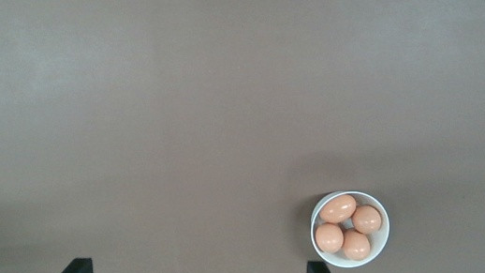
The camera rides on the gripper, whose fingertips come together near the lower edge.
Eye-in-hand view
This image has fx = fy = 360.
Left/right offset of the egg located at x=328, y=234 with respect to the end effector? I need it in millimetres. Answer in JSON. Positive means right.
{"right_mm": 163}

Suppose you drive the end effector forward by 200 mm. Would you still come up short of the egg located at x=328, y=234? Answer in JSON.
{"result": true}

